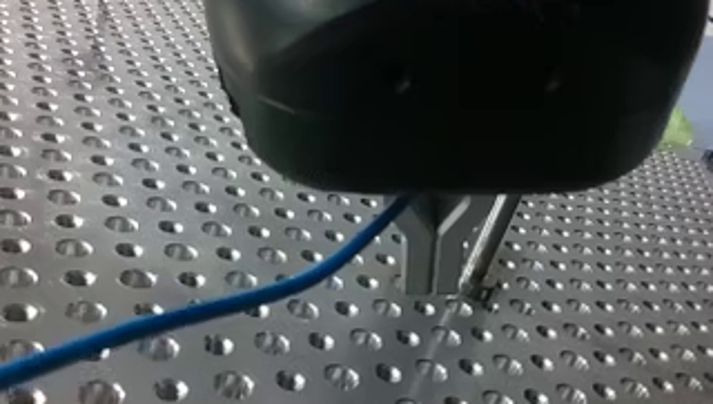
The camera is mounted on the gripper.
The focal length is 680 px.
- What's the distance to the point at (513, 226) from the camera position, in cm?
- 30.2cm
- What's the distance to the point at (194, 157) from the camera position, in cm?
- 26.1cm
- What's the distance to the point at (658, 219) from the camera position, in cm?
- 38.1cm
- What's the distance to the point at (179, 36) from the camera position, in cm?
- 40.6cm
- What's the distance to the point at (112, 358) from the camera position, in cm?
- 15.1cm
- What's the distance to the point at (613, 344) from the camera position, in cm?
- 22.9cm
